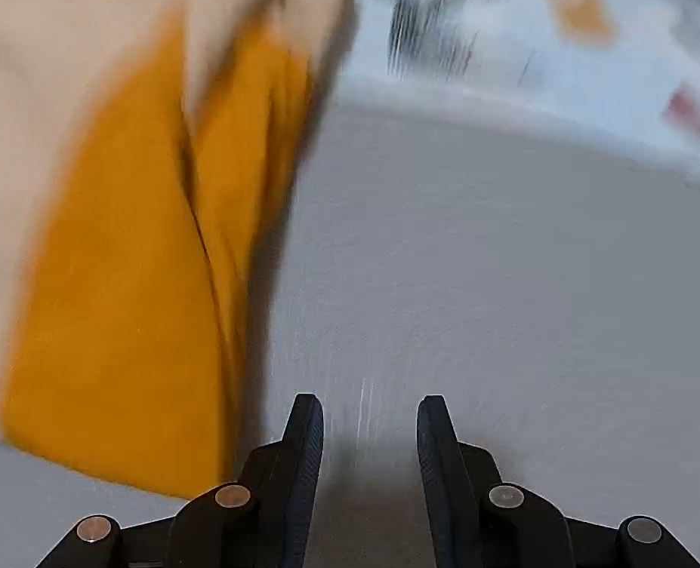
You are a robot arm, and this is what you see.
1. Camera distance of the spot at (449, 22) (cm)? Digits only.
31.3
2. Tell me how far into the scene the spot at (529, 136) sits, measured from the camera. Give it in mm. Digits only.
279
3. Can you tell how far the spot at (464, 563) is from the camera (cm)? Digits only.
6.6
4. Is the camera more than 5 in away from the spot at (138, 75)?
yep
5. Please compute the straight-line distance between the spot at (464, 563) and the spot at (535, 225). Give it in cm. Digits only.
22.2
